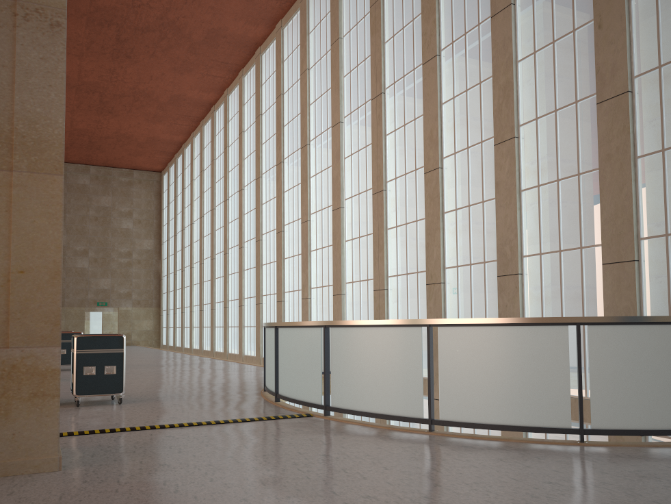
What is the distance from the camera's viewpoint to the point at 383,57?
72.6 feet

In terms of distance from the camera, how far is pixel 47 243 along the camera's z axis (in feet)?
23.8

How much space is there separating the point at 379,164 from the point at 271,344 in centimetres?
1005

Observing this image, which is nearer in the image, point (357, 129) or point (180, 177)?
point (357, 129)

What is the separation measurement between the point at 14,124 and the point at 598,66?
11625 millimetres

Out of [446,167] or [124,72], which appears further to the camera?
[124,72]

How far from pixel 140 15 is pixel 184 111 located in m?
13.6

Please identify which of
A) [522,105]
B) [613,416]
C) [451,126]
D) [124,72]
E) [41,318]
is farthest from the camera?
[124,72]

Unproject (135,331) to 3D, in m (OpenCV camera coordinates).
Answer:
(-19.53, 7.80, 58.82)

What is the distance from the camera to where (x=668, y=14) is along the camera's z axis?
480 inches

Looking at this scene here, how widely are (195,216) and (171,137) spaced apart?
7577 mm

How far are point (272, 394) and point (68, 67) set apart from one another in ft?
103

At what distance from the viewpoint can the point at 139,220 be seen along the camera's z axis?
198 ft

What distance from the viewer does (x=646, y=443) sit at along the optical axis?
816cm

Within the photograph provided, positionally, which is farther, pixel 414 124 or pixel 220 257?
pixel 220 257

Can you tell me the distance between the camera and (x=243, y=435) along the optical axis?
360 inches

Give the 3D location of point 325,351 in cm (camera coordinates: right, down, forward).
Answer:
(-18, 184, 1110)

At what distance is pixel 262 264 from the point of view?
33100mm

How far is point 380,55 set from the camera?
2218cm

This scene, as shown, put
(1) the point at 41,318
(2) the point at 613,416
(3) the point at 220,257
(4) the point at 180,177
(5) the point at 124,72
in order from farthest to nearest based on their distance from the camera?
(4) the point at 180,177
(3) the point at 220,257
(5) the point at 124,72
(2) the point at 613,416
(1) the point at 41,318

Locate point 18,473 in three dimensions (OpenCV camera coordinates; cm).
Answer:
(-363, 253, 678)

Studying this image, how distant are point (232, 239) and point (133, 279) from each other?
24.7m

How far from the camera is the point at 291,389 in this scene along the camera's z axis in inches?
483
